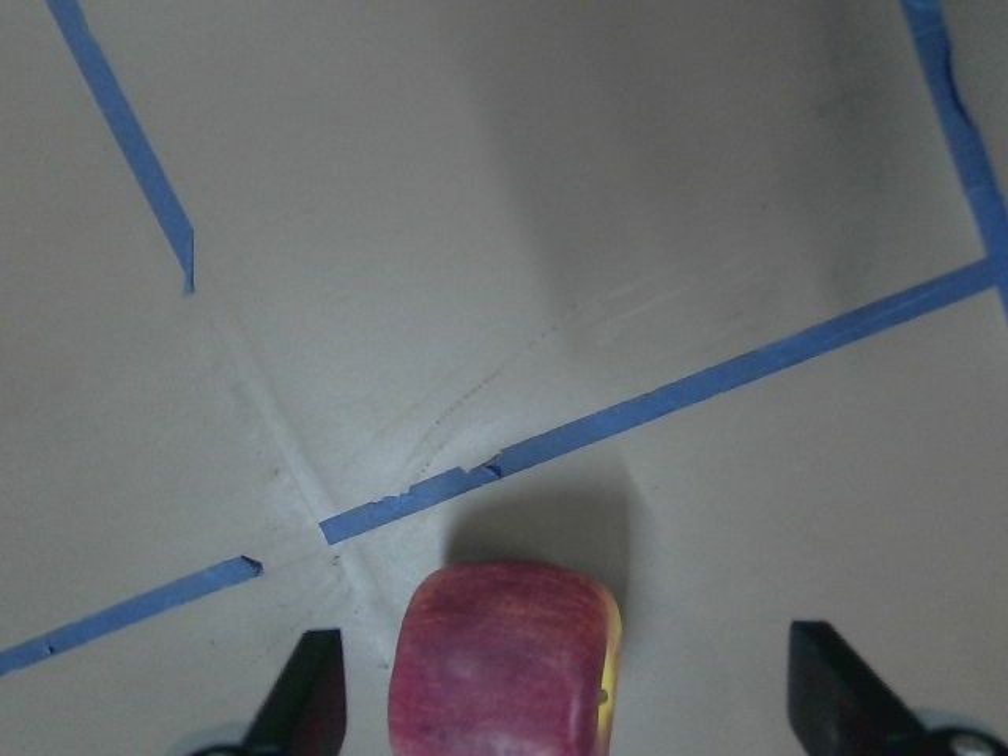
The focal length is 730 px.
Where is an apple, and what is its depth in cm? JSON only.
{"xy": [509, 644], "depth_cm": 21.8}
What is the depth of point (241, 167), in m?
0.242
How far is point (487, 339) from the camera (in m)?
0.249
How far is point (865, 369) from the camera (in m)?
0.241
